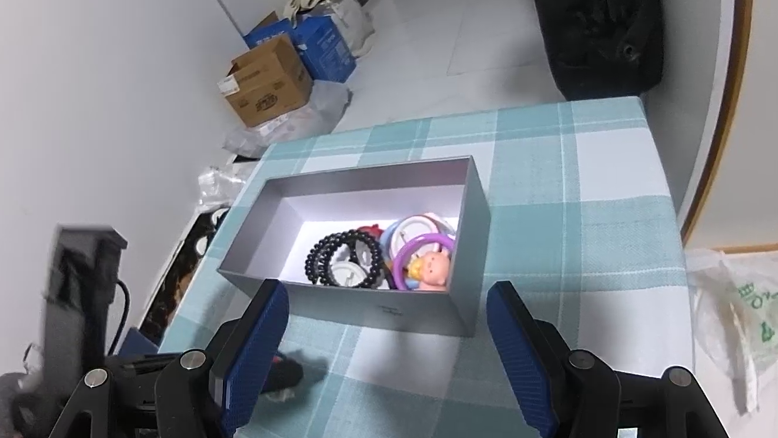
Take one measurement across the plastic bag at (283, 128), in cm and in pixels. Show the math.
Real size ≈ 45.5 cm
Edge pixels: (241, 154), (349, 90)
Apparent size = √((349 − 241)² + (154 − 90)²) = 126 px
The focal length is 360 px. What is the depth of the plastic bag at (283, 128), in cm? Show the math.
Depth = focal length × real size ÷ apparent size = 360 × 45.5 ÷ 126 = 130.0 cm
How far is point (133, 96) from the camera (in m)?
0.901
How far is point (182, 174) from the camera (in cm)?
107.2
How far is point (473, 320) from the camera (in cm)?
20.7
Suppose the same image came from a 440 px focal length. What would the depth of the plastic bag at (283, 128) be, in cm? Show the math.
Depth = focal length × real size ÷ apparent size = 440 × 45.5 ÷ 126 = 158.9 cm
